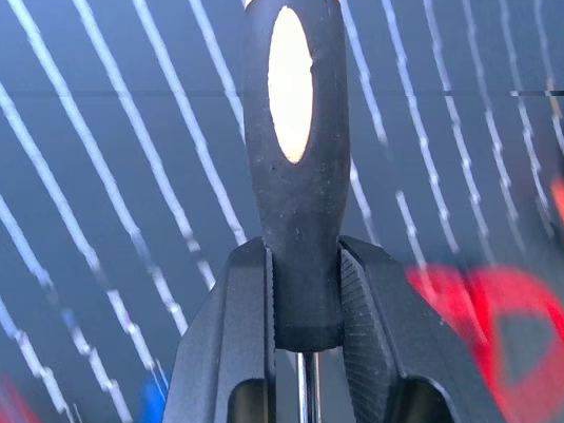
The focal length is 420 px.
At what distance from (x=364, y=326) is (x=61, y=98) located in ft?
0.566

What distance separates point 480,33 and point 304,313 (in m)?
0.238

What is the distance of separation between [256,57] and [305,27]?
1.1cm

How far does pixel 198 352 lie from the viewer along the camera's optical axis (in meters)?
0.063

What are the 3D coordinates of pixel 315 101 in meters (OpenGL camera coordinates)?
(0.007, 0.022, -0.083)

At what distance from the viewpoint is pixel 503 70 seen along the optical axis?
26.3cm

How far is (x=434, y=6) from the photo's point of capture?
23.5cm

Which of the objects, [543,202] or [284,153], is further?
[543,202]

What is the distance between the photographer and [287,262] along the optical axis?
0.086 m

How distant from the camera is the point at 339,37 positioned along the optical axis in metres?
0.086

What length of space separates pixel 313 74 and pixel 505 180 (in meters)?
0.250

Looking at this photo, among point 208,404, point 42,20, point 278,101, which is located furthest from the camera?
point 42,20

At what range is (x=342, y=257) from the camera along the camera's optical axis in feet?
0.291

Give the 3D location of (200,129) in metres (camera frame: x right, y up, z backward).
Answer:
(-0.040, 0.041, -0.206)

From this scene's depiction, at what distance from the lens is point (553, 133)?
29.2 cm

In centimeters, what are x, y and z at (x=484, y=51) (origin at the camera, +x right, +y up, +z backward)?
(12.3, 9.8, -25.4)

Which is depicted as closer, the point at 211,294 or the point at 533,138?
the point at 211,294

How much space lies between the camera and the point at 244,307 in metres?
0.069

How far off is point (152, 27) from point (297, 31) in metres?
0.133

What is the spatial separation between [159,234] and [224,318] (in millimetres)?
151

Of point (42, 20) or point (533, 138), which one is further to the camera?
point (533, 138)

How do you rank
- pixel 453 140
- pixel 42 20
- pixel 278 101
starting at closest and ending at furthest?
pixel 278 101, pixel 42 20, pixel 453 140

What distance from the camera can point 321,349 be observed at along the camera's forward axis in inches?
3.42
